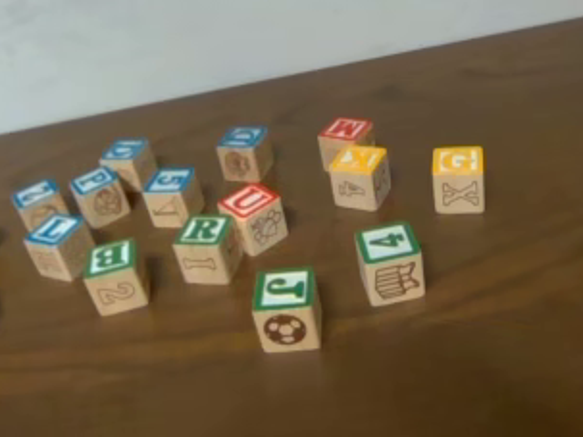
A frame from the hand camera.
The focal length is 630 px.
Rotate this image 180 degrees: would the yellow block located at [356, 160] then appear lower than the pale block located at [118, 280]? yes
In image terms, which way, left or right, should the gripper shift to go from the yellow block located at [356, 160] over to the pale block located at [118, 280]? left
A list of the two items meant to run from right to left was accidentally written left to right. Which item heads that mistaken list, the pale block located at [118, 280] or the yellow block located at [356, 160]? the pale block
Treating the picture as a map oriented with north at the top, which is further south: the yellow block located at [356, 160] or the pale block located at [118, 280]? the pale block
